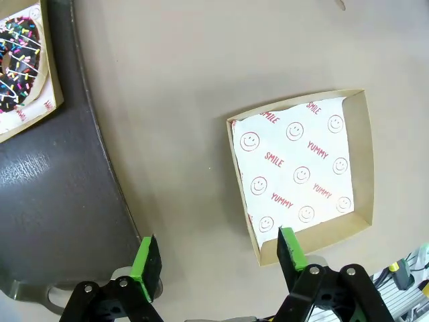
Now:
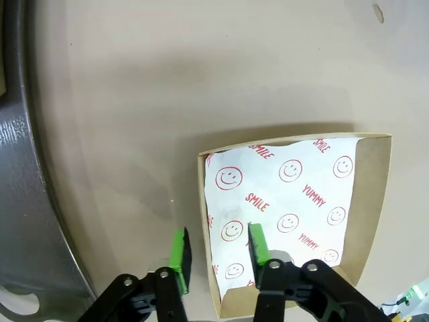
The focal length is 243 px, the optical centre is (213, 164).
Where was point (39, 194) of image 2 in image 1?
[98, 181]
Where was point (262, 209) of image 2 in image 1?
[279, 165]
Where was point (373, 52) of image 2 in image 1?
[339, 33]
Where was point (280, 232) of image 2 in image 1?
[297, 183]
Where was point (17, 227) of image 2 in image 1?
[74, 218]
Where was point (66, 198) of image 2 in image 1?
[122, 180]
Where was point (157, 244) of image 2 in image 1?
[200, 208]
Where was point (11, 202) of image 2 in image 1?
[70, 195]
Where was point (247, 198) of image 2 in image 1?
[265, 157]
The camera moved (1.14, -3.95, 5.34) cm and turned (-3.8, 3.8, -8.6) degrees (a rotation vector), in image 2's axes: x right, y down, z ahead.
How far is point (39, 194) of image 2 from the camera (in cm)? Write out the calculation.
Same point in image 1: (98, 181)
Lens distortion: too large to triangulate
Estimated depth ≈ 15.8 cm
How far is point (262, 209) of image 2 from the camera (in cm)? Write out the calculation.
Same point in image 1: (279, 165)
Lens distortion: small
Without the rotation = (279, 165) rotated by (3.8, -3.8, 8.6) degrees = (262, 158)
Shift in y = 158 - 209 = -51 px
Pixels from centre = 158 - 164 = -6 px
Depth = (focal length * move down - pixels from centre * move ahead) / shift = (243 * (-3.95) - (-6) * 5.34) / (-51) = (-959.85 - (-32.04)) / (-51) = -927.81 / (-51) = 18.2 cm
